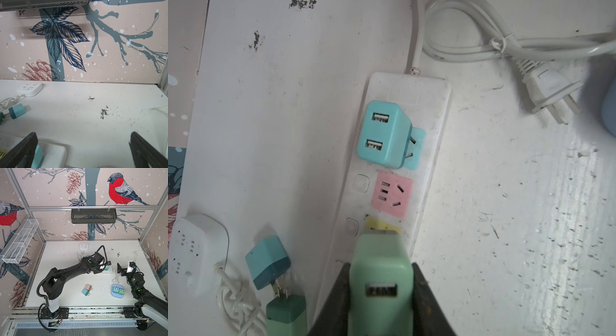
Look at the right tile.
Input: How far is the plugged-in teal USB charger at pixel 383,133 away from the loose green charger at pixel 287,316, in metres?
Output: about 0.230 metres
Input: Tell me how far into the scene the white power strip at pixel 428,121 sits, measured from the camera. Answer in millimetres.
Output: about 166 millimetres
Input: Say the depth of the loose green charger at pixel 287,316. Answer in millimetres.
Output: about 212 millimetres
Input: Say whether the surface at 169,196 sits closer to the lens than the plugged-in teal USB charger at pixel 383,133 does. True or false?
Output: false
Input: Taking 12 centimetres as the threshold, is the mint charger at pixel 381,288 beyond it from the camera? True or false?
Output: false
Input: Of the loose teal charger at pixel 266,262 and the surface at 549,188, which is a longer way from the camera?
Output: the loose teal charger at pixel 266,262
